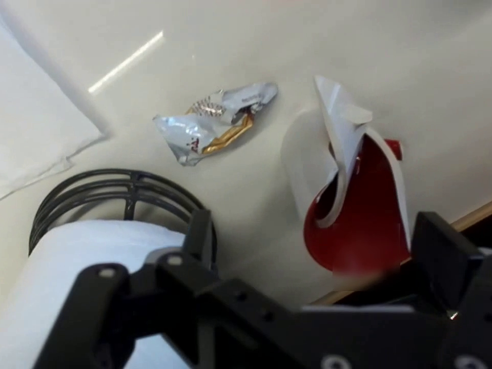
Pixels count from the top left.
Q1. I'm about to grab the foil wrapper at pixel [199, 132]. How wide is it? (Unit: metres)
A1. My estimate is 0.038 m.

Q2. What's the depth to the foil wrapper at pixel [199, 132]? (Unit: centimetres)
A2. Looks like 26.6 cm.

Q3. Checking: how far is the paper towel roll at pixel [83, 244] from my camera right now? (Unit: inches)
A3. Looks like 10.1 in.

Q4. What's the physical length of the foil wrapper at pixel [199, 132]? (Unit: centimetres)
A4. I'd put the foil wrapper at pixel [199, 132] at 7.8 cm.

